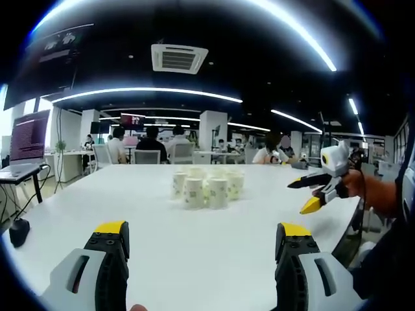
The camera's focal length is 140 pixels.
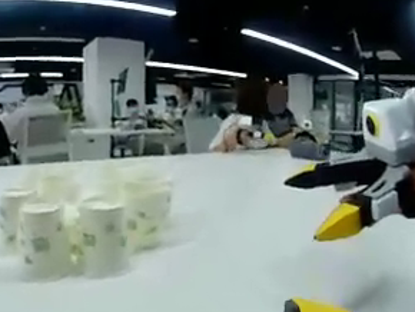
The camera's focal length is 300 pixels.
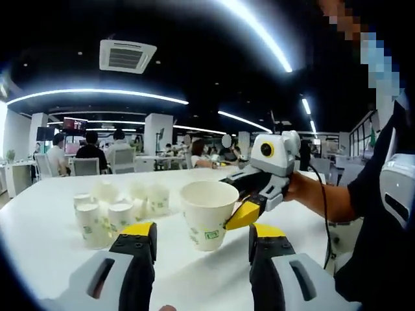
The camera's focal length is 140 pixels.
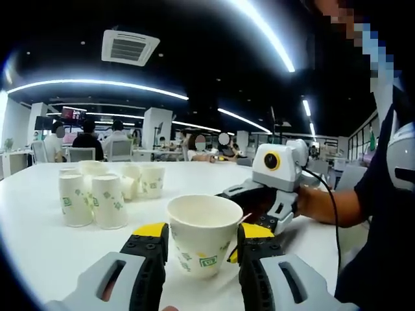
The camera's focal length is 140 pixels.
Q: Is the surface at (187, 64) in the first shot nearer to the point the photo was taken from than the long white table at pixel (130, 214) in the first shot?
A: No
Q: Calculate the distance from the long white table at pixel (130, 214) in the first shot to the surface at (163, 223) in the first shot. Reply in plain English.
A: A straight line from the long white table at pixel (130, 214) in the first shot to the surface at (163, 223) in the first shot would be 4.0 inches long.
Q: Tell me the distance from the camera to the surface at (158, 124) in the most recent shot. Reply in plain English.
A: The surface at (158, 124) in the most recent shot sits 171.3 inches from the camera.
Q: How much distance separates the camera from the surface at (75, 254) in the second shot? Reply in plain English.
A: The distance between the lens and the surface at (75, 254) in the second shot is 12.8 inches.
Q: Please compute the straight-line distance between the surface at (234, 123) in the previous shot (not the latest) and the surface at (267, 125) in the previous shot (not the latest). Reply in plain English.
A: The 3D distance between the surface at (234, 123) in the previous shot (not the latest) and the surface at (267, 125) in the previous shot (not the latest) comes to 57.6 inches.
